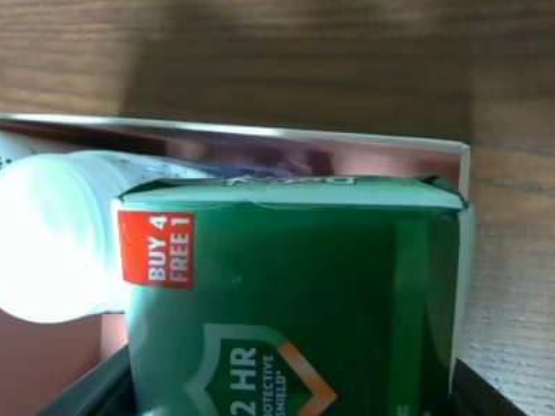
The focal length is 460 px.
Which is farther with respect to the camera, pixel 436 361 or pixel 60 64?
pixel 60 64

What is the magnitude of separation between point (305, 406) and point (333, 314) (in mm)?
15

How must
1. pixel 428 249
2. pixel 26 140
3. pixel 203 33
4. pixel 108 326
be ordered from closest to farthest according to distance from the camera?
pixel 428 249
pixel 26 140
pixel 203 33
pixel 108 326

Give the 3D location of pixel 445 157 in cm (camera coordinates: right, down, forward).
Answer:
(3.9, -1.2, 10.5)

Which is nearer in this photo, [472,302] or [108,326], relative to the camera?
[472,302]

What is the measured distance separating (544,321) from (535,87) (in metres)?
0.093

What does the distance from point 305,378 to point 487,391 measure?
28 mm

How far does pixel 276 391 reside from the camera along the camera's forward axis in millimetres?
69

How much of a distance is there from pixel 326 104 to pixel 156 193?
0.153 m

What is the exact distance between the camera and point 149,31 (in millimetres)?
247

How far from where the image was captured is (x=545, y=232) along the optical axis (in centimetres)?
17.8

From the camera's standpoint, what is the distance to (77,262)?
102mm

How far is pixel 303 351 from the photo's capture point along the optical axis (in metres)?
0.068

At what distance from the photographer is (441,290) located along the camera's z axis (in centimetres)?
6.5

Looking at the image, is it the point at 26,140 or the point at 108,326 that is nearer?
the point at 26,140

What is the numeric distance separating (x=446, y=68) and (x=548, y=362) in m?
0.126

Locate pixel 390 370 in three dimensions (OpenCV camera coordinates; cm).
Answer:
(1.6, 2.4, 6.7)

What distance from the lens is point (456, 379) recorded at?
74 millimetres

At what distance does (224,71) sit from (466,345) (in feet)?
0.556

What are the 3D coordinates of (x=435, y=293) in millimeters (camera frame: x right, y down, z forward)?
(22, 12, 65)

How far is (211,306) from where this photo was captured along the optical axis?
0.068 m

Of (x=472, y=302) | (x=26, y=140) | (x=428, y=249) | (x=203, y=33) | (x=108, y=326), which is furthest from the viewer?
(x=108, y=326)

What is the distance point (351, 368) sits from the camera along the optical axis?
67 millimetres
